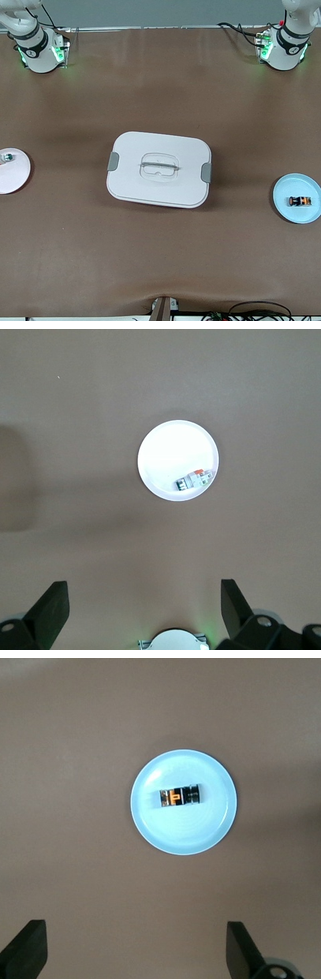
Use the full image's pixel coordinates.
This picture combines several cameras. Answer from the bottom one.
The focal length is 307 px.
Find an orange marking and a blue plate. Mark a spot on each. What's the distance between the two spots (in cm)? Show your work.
Orange marking: pixel (172, 798), depth: about 51.9 cm
Blue plate: pixel (162, 827), depth: about 55.6 cm
Difference across the image: about 5.3 cm
Depth difference = 55.6 - 51.9 = 3.7 cm
Distance = sqrt(difference across the image^2 + depth difference^2) = sqrt(5.3^2 + 3.7^2) = 6.5 cm
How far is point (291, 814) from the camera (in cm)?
53.6
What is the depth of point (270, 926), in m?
0.573
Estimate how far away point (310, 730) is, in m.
0.510
